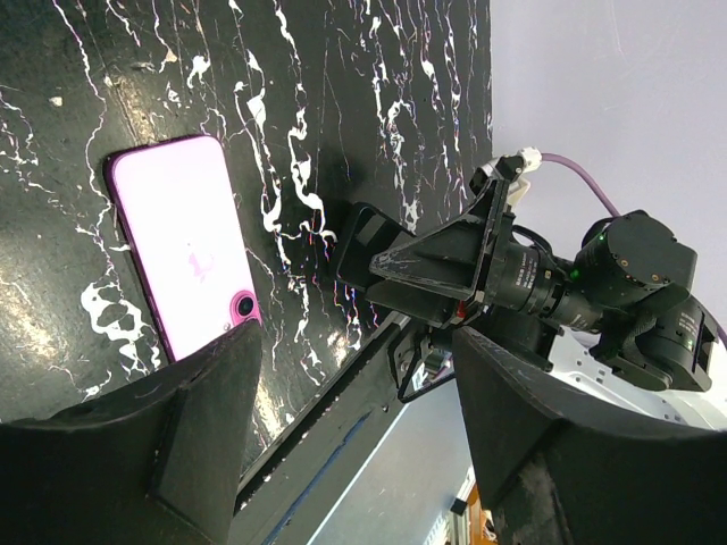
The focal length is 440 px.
please estimate depth for pixel (218,351)
Write numbers in words.

One hundred twelve millimetres.

How far does pixel (485,461) lie from the point of view of this shot? Write numbers in words.

One hundred twelve millimetres.

Kindly provide the distance between pixel (485,461) and pixel (537,362). Write numbers in words.

Three hundred ninety-two millimetres.

Check if pixel (598,447) is closer to camera than pixel (665,308). True or false?

True.

I need to know: is pixel (31,384) nearer the camera than pixel (537,362) is? True or false?

True.

Pixel (529,35) is how far from the camera? Write numbers in words.

Six hundred ten millimetres.

how far is pixel (665,308) from pixel (529,35) in real life
Write numbers in words.

Four hundred fifty-eight millimetres.

Can you measure pixel (598,447) to pixel (218,351)? Write numbers in words.

Eighty-six millimetres.

